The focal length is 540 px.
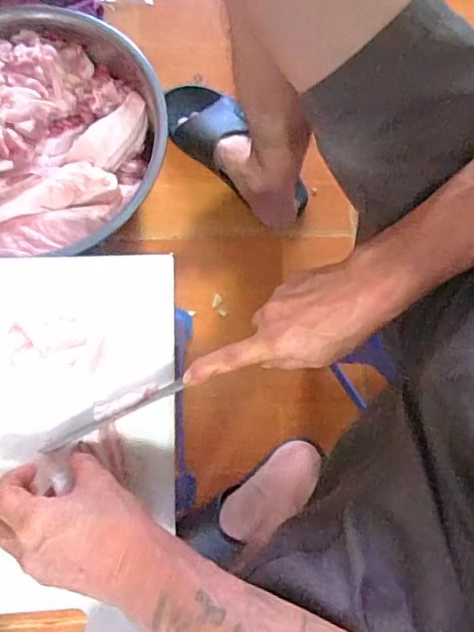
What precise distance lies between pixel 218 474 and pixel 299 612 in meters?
0.42

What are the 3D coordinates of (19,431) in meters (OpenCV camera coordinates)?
(-0.198, 0.102, 0.523)

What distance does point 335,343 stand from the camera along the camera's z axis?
43.2 cm

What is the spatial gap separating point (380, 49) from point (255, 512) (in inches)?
20.14

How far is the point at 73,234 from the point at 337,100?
0.44m

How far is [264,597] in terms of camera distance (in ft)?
1.21

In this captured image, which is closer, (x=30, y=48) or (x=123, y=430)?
(x=123, y=430)

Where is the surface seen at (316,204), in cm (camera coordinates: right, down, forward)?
(12.2, -17.3, 81.4)

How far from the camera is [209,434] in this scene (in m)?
0.77

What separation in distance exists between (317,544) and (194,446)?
33.3cm

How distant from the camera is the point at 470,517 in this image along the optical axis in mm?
366

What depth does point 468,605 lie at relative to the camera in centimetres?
34.9

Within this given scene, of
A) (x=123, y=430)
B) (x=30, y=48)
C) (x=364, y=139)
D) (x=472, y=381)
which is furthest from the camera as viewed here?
(x=30, y=48)

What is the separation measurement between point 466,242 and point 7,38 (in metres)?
0.70

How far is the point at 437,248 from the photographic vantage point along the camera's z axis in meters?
0.38

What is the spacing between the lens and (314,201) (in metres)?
0.81

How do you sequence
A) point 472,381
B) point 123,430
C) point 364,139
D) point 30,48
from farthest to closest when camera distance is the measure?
point 30,48, point 123,430, point 364,139, point 472,381

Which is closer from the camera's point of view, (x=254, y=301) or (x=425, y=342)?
(x=425, y=342)

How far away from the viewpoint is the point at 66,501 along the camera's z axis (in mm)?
431

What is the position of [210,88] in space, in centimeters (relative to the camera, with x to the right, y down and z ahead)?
(-4.2, -36.5, 82.6)

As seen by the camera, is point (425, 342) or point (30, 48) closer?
point (425, 342)

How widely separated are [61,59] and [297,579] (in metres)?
0.70

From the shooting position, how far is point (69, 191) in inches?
27.99
